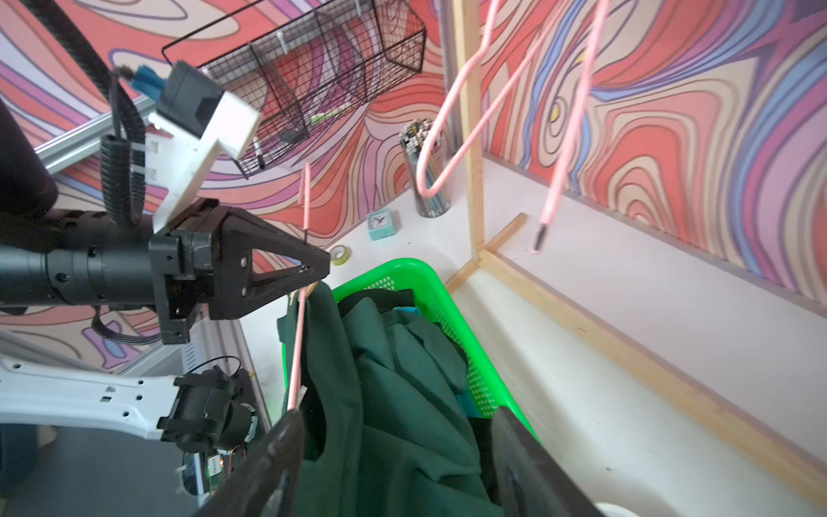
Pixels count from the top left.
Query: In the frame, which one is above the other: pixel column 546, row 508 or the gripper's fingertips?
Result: the gripper's fingertips
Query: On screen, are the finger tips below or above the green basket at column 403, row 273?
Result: below
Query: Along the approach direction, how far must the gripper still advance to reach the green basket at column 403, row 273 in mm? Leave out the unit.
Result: 379
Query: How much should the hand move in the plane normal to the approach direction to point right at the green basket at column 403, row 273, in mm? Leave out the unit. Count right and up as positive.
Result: [-2, -160]
